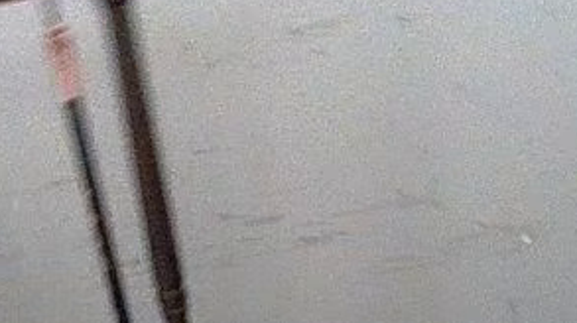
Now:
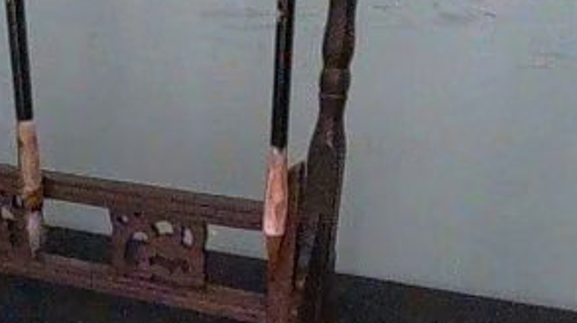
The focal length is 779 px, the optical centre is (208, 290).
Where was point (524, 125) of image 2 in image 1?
[398, 317]
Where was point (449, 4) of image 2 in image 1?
[304, 230]
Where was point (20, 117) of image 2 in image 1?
out of view
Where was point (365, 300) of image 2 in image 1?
out of view
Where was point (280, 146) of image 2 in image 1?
out of view
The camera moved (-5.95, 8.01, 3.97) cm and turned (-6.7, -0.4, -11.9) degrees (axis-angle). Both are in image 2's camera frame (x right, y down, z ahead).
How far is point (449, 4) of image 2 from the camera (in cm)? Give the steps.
Match in image 1: (304, 230)
Lens distortion: small
Without the rotation = (304, 230) rotated by (6.7, 0.4, 11.9) degrees = (331, 160)
Shift in y = 160 - 4 = 156 px
Pixels from centre = 160 - 290 = -130 px
Depth = (focal length * move down - pixels from centre * move ahead) / shift = (779 * 8.01 - (-130) * 3.97) / 156 = (6239.79 - (-516.1)) / 156 = 6755.89 / 156 = 43.3 cm
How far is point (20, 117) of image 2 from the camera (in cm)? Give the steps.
Match in image 1: out of view, so can't triangulate
Estimated depth ≈ 34.9 cm
